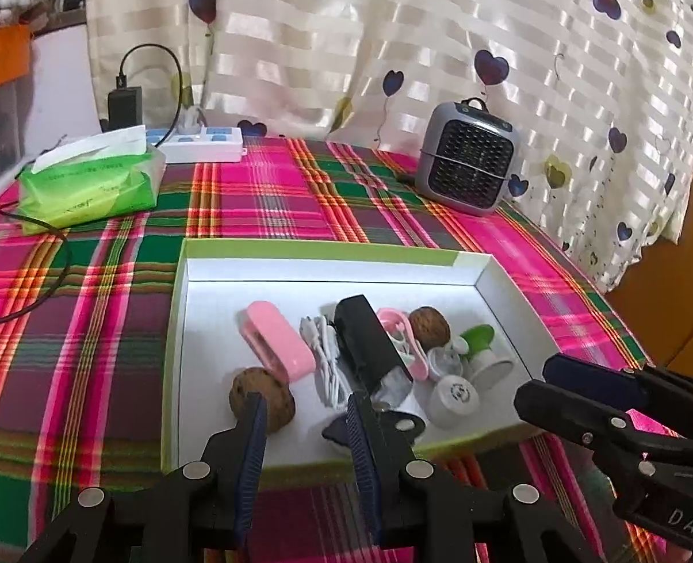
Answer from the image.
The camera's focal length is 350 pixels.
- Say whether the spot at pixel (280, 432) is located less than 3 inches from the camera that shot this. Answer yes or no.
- No.
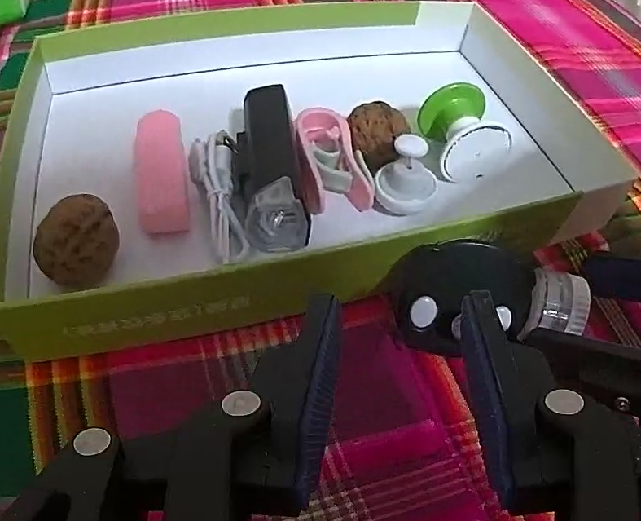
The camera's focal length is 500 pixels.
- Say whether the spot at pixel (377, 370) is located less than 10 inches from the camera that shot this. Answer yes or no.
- Yes.
